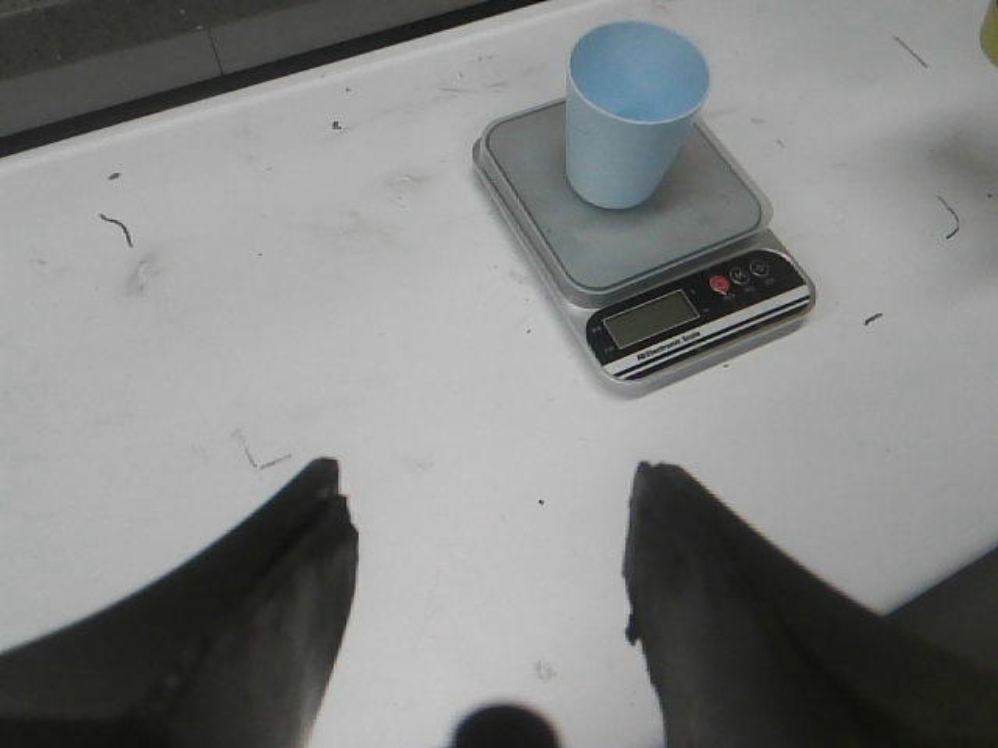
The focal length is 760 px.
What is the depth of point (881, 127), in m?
0.56
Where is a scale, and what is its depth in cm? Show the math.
Location: (674, 284)
Edges: (545, 283), (740, 168)
Apparent span = √((740 − 545)² + (283 − 168)²) = 226 px
Actual span ≈ 14.6 cm
Depth = focal length × actual span / apparent span = 760 × 14.6 / 226 = 49.1 cm
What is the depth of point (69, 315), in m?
0.45
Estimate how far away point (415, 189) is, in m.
0.51
